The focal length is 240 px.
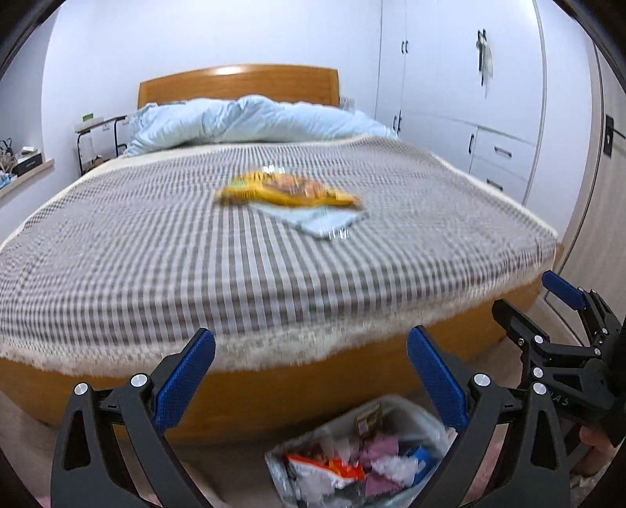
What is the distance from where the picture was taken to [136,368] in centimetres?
16.6

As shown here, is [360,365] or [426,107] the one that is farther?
[426,107]

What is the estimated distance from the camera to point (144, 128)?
983 millimetres

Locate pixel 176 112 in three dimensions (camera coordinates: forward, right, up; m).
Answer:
(0.959, -0.715, 0.806)

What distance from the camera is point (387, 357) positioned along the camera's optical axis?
0.279m

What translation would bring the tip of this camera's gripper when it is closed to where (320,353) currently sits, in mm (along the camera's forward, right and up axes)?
(75, 10, -47)

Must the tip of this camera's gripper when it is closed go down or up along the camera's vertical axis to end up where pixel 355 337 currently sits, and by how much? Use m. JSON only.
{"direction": "down", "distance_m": 0.037}

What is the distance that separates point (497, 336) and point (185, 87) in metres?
2.472

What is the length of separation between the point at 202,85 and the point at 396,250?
2132mm

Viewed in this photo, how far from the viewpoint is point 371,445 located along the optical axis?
0.325 metres

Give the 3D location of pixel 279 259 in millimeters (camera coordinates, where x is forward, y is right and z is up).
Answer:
(228, -28, 3)

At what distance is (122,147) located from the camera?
125.7 cm

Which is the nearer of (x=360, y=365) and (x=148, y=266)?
(x=148, y=266)

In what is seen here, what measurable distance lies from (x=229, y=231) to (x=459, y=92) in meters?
1.679

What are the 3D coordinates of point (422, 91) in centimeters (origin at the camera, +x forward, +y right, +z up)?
(134.4, 86.4, 131.1)

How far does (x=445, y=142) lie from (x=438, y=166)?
85.9cm

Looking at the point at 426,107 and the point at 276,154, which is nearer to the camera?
the point at 276,154

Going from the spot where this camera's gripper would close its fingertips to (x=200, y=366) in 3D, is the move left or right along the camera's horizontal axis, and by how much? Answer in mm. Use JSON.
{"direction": "left", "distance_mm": 49}

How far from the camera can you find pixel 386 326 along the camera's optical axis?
23.1 centimetres

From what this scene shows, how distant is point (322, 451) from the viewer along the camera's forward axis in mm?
316

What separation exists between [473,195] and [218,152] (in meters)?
0.848

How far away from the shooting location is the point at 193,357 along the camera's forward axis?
3.43 inches

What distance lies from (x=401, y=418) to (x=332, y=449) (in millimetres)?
141

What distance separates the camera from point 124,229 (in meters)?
0.260

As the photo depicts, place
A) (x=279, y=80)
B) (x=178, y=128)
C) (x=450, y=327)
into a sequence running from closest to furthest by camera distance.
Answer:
(x=450, y=327), (x=178, y=128), (x=279, y=80)

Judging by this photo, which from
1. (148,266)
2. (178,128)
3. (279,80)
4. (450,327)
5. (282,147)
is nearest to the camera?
(148,266)

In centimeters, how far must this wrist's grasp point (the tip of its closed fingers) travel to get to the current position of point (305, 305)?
7.5
